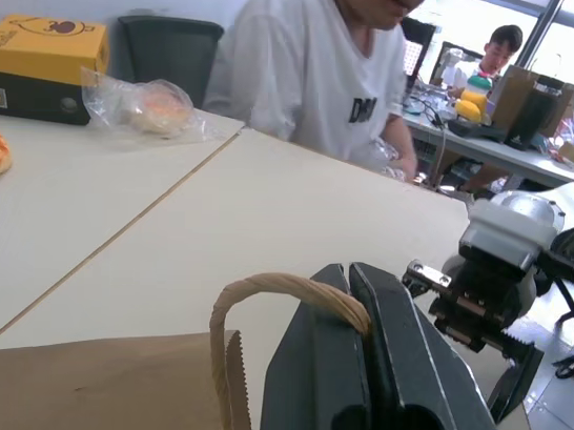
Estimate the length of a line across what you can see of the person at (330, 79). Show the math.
Physical size ≈ 43.4 cm
Edges: (212, 70), (405, 85)
Size in pixels = √((405 − 212)² + (85 − 70)²) = 194 px
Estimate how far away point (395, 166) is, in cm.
97.8
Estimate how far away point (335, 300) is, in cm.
7.0
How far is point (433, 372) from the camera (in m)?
0.062
